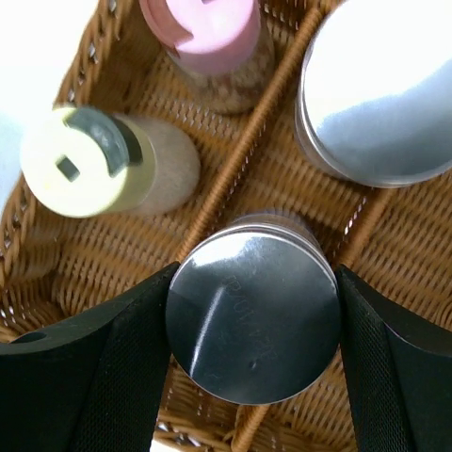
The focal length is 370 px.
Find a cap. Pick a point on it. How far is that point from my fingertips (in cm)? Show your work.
Where the fingertips would meet: pixel (257, 270), depth ≈ 14.9 cm
Cap: pixel (212, 35), depth ≈ 14.7 cm
Forward = object depth − fingertip depth = 14.7 − 14.9 = -0.2 cm
Right of the fingertips ≈ -1.8 cm
Down from the fingertips ≈ -9.4 cm
Total distance = √(forward² + right² + down²) = √((-0.2)² + (-1.8)² + (-9.4)²) = 9.6 cm
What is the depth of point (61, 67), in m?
0.26
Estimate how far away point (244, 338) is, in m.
0.12
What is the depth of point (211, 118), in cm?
25.7
